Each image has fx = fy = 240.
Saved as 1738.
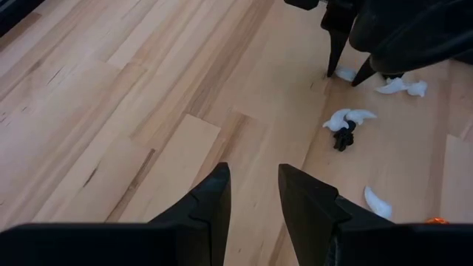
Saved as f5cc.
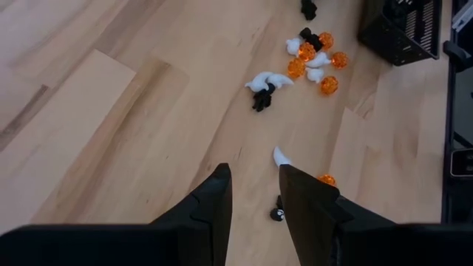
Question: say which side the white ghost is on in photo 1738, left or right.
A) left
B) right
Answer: B)

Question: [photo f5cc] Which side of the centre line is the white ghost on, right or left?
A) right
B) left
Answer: A)

